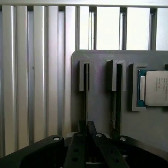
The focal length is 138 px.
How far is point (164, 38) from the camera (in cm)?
18.0
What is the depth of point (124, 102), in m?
0.176
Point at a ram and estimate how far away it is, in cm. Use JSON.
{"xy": [86, 87], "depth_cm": 15.2}
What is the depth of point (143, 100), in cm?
16.3
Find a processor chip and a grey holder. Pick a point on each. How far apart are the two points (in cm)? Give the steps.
Processor chip: pixel (159, 87), depth ~ 16.1 cm
Grey holder: pixel (99, 63), depth ~ 17.3 cm
Difference in the image plane ~ 7.5 cm
Depth difference = 17.3 - 16.1 = 1.2 cm
Straight-line distance = sqrt(difference in the image plane**2 + depth difference**2) = sqrt(7.5**2 + 1.2**2) = 7.6 cm
